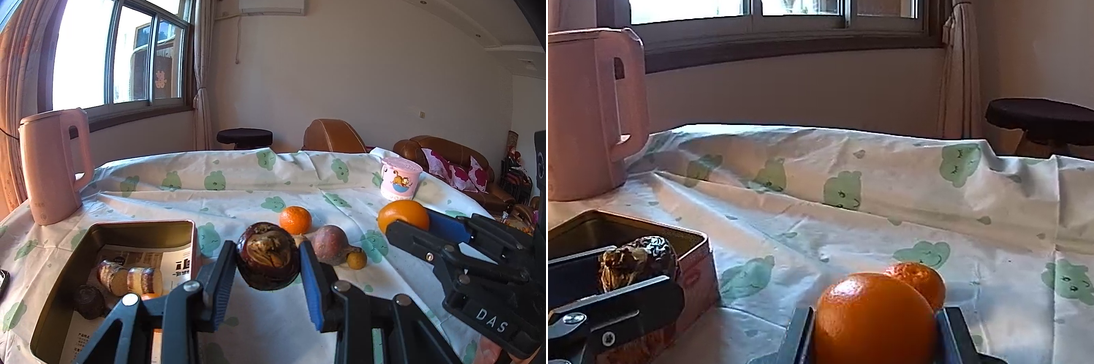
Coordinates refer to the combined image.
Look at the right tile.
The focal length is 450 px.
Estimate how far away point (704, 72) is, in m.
1.349
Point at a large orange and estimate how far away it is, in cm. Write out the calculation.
Location: (872, 334)
Edges: (813, 337), (937, 337)
Size in pixels = 937 − 813 = 124 px
Real size ≈ 3.1 cm
Depth = focal length × real size / size in pixels = 450 × 3.1 / 124 = 11.2 cm
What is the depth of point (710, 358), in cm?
25.1
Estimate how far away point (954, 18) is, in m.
2.245
